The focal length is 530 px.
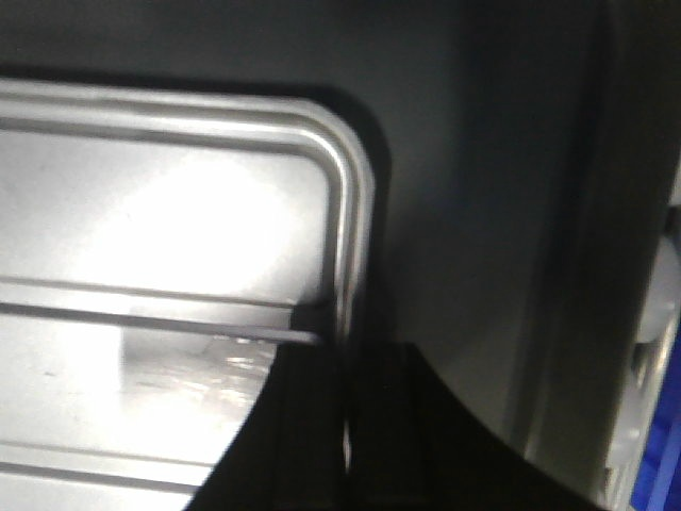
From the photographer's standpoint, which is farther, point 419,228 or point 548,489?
point 419,228

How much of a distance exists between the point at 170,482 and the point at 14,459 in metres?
0.041

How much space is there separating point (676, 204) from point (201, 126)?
101 millimetres

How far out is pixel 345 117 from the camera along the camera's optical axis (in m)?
0.114

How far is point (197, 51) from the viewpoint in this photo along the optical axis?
0.110 meters

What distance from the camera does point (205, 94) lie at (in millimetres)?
112

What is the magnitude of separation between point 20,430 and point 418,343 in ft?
0.338

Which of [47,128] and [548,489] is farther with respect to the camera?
[47,128]

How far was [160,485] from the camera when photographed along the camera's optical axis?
0.444ft

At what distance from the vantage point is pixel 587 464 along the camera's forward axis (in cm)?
12.0

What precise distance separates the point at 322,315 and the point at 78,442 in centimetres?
7.3

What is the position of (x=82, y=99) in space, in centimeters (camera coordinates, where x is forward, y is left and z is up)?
(11.3, 5.5, 2.9)

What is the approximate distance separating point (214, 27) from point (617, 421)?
0.123 metres

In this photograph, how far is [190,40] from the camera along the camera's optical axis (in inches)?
4.33

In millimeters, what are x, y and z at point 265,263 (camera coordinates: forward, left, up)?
(121, 17, -6)

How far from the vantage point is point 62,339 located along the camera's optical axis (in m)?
0.128

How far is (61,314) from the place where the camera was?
0.126 metres

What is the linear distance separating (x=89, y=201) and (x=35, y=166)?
14mm

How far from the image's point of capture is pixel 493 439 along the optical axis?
0.079m

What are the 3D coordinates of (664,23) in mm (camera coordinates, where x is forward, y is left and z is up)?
(100, -61, 41)
